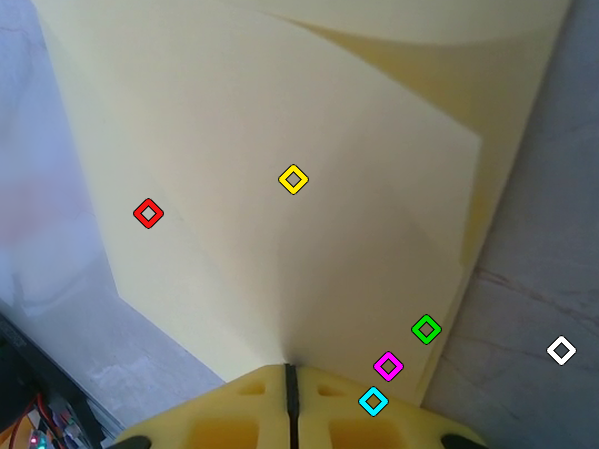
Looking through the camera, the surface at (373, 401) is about 0.073 metres away.
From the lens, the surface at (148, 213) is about 0.101 metres away.
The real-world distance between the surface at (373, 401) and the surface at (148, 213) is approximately 0.064 metres.
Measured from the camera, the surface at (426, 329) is 0.064 metres away.
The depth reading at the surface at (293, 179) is 0.066 metres.
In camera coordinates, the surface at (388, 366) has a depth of 0.073 metres.
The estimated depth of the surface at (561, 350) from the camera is 0.052 metres.
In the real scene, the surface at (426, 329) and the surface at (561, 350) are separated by 0.017 metres, point to point.
